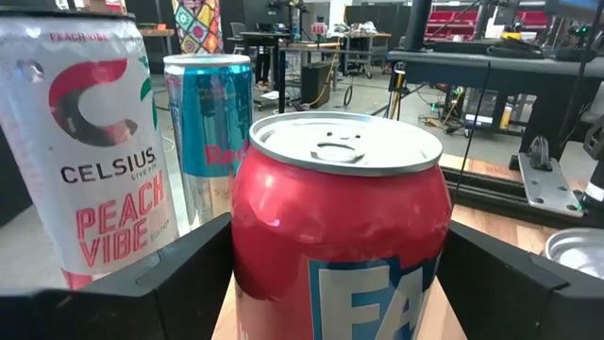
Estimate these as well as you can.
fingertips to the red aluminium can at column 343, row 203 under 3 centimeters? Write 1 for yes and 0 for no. 0
